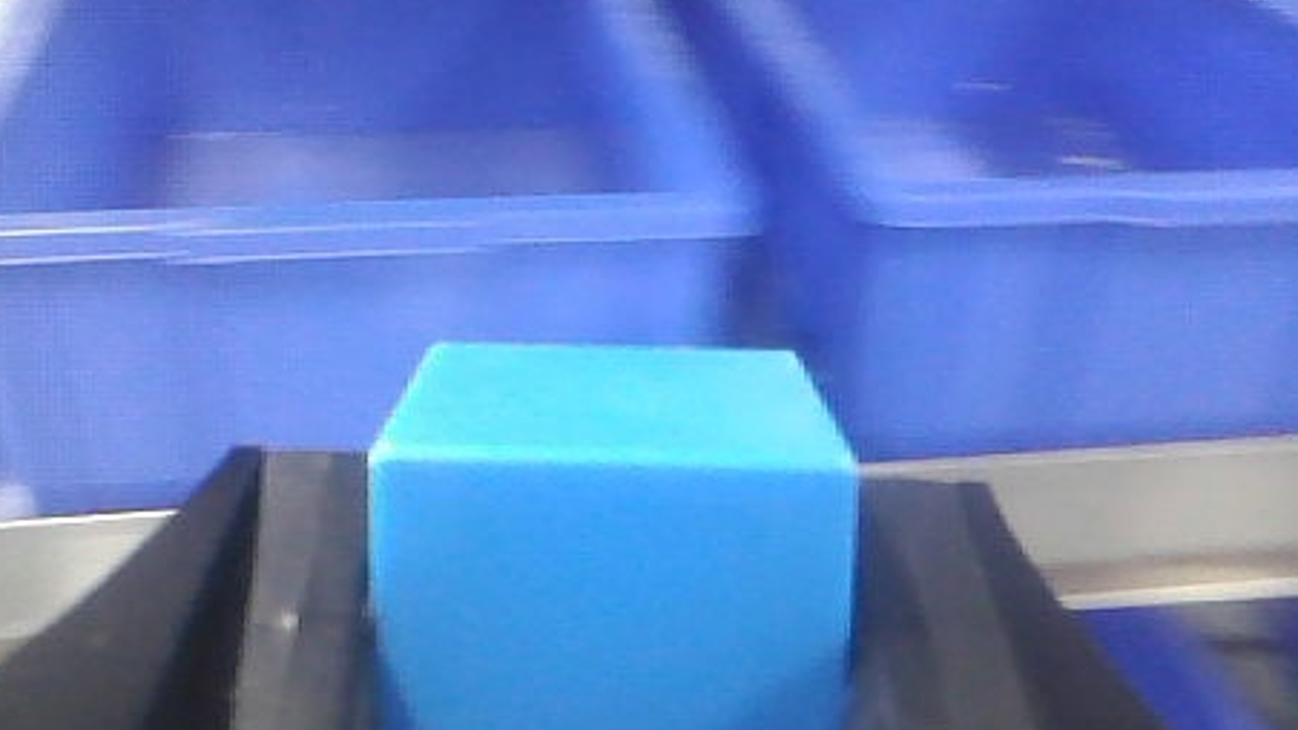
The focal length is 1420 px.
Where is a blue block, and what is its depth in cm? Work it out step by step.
Pixel: (607, 584)
Edge pixels: (375, 617), (852, 632)
Span in the image = sqrt((852 - 375)^2 + (632 - 617)^2) = 477 px
Real span ≈ 3.4 cm
Distance = focal length * real span / span in the image = 1420 * 3.4 / 477 = 10.1 cm
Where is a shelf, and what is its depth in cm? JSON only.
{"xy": [1236, 498], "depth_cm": 71.5}
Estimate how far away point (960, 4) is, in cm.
106.5
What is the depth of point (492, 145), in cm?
102.1
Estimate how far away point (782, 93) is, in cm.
73.4
